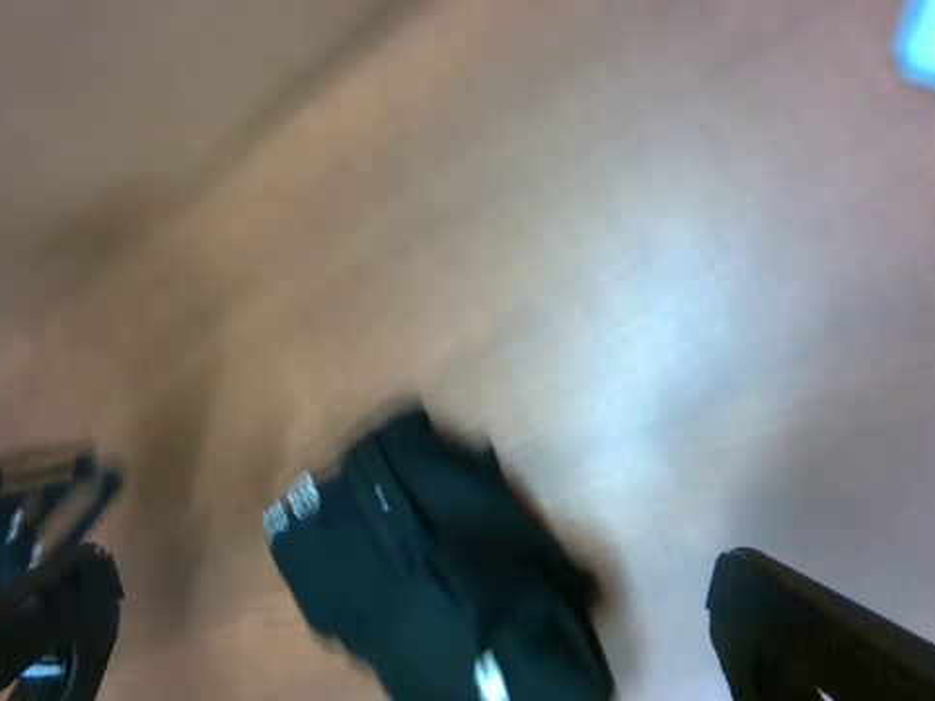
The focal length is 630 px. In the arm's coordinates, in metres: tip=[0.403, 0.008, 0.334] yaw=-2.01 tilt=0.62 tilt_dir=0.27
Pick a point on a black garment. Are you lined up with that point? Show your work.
Black garment: pixel (433, 577)
Going straight down, the gripper lands at: (641, 413)
Gap right in the image ≈ -0.114 m
Gap up in the image ≈ -0.099 m
Image right, in the arm's axes = (cos(yaw), sin(yaw)) = (cos(-2.01), sin(-2.01)) = (-0.425, -0.905)
Image up, in the arm's axes = (-sin(yaw), cos(yaw)) = (0.905, -0.425)
Move = gap right * image right + gap up * image up = -0.114 * (-0.425, -0.905) + (-0.099) * (0.905, -0.425) = (-0.041, 0.145) m
Goal = tip + move = (0.403, 0.008) + (-0.041, 0.145) = (0.362, 0.153) m
Distance to move = sqrt((-0.041)^2 + 0.145^2) = 0.151 m
Lined up (within 0.02 m)? 0.151 >= 0.02, so no
